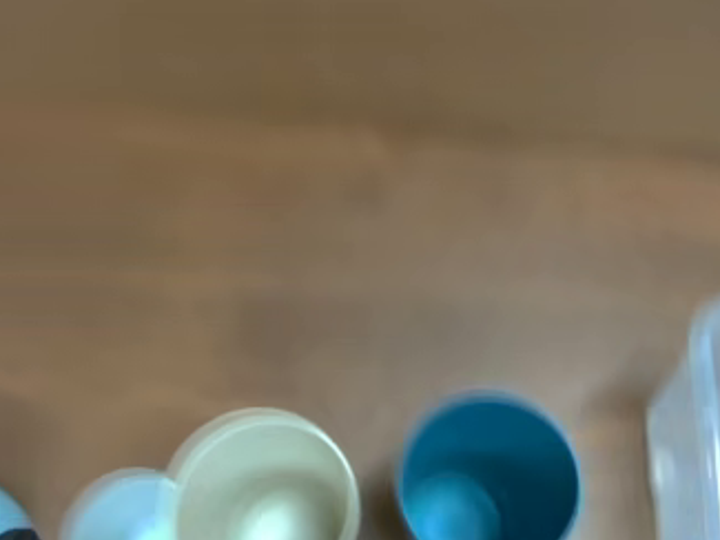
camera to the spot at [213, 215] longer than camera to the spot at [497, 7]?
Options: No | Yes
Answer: Yes
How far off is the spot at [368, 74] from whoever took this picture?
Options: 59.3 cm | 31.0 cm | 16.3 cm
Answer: 59.3 cm
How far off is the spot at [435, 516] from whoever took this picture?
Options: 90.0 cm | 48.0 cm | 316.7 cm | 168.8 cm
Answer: 48.0 cm
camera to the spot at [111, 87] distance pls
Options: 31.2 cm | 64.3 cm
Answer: 64.3 cm
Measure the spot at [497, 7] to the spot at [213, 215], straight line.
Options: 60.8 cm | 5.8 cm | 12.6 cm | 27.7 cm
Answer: 27.7 cm
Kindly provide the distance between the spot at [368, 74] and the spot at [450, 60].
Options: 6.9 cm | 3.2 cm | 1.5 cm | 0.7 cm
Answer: 6.9 cm
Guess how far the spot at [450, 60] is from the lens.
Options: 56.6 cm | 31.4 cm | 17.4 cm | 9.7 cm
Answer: 56.6 cm
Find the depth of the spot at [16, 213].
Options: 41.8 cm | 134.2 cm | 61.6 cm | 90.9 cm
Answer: 61.6 cm
